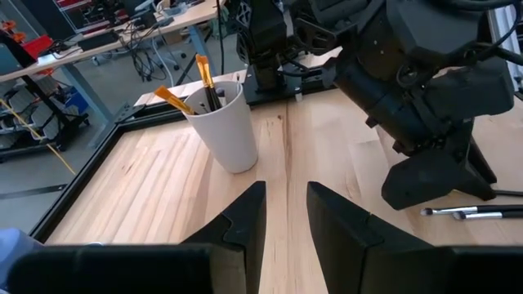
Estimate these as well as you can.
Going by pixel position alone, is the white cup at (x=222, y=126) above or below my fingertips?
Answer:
above
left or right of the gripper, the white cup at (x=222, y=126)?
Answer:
left
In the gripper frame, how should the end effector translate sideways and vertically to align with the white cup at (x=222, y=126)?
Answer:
left 2.5 inches, down 1.3 inches
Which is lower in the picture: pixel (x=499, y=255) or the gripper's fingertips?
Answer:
pixel (x=499, y=255)
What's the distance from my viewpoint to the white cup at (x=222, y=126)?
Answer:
13.3 inches
